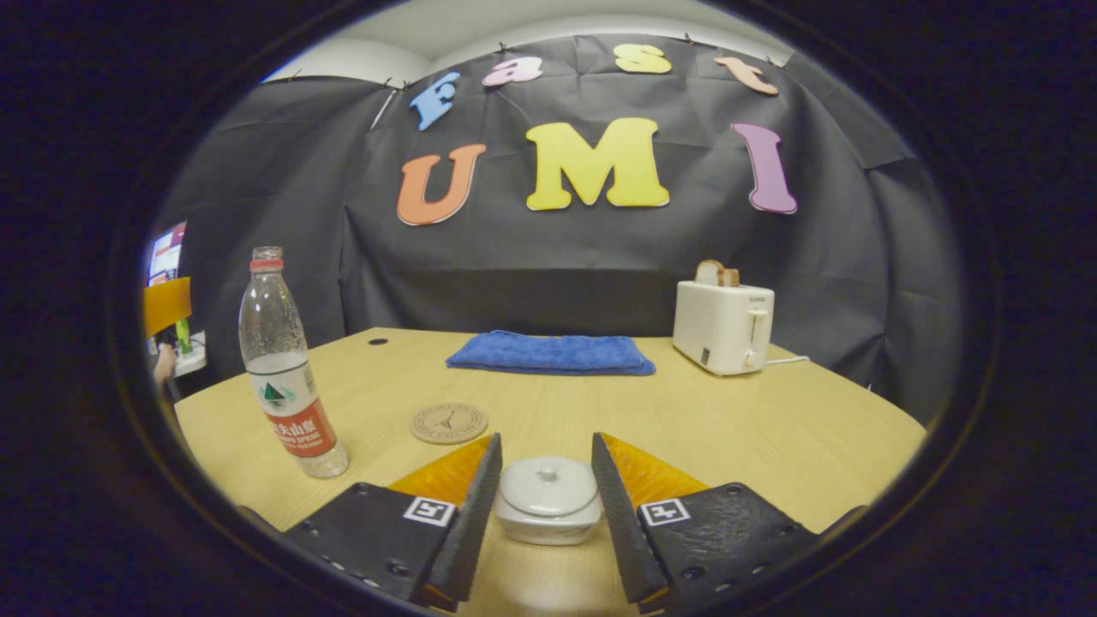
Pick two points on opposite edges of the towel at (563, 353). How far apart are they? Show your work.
Physical span ≈ 35.9 cm
Edge pixels: (461, 349), (646, 358)
Span in the image = √((646 − 461)² + (358 − 349)²) = 185 px
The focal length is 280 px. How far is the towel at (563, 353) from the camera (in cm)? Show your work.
Depth = focal length × physical span ÷ span in the image = 280 × 35.9 ÷ 185 = 54.3 cm
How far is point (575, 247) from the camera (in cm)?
64.0
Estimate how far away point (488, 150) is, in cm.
65.4
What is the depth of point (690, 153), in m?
0.529
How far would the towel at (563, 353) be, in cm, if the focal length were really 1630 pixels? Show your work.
Depth = focal length × physical span ÷ span in the image = 1630 × 35.9 ÷ 185 = 316.3 cm
